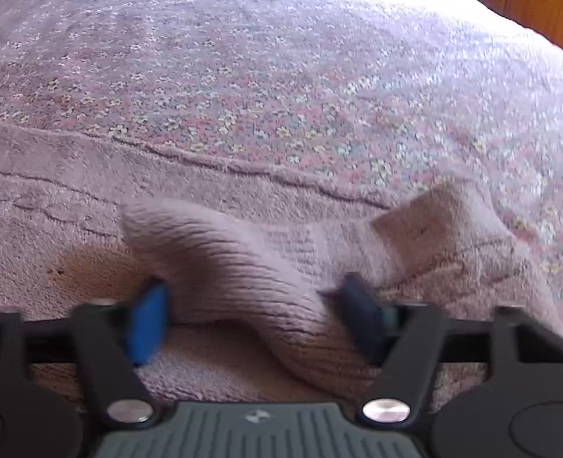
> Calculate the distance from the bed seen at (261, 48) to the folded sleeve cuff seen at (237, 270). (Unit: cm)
30.3 centimeters
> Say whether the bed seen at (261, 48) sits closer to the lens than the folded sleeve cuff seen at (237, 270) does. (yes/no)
no
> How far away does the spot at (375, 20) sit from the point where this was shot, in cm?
46.7 centimeters
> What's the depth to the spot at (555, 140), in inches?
11.1 inches
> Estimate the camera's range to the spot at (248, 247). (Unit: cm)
13.0 centimeters
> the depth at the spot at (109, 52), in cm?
35.4 centimeters
